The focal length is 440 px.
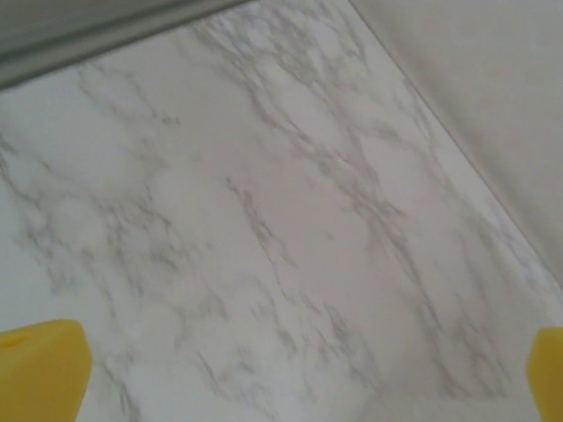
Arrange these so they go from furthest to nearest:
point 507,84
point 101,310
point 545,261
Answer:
point 545,261 → point 507,84 → point 101,310

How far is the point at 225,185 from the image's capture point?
15.06 inches

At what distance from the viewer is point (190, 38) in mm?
419

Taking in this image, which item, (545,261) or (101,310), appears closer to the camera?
(101,310)

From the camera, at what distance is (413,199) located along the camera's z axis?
50.4 centimetres

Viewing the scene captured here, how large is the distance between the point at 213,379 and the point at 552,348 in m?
0.275

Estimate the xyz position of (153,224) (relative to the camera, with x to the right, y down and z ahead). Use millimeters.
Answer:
(-96, 10, 338)

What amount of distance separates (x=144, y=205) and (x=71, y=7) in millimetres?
174

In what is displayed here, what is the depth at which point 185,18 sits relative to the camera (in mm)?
428

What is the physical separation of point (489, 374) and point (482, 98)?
34.3 centimetres

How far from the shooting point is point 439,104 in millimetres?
593

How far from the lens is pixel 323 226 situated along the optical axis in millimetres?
421

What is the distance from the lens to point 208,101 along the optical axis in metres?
0.404

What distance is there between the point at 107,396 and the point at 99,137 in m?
0.185

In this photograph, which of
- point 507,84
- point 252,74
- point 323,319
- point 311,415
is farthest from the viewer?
point 507,84

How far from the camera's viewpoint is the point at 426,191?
52.0cm

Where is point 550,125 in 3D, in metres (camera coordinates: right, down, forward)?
(0.335, -0.107, 0.526)

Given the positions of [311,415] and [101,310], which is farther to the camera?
[311,415]

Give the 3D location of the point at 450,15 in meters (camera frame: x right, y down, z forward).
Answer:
(0.212, -0.244, 0.534)

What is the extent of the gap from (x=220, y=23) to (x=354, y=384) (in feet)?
1.208

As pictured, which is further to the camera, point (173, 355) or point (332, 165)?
point (332, 165)

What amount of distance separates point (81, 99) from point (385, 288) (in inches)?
12.53

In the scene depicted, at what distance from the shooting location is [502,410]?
286 mm
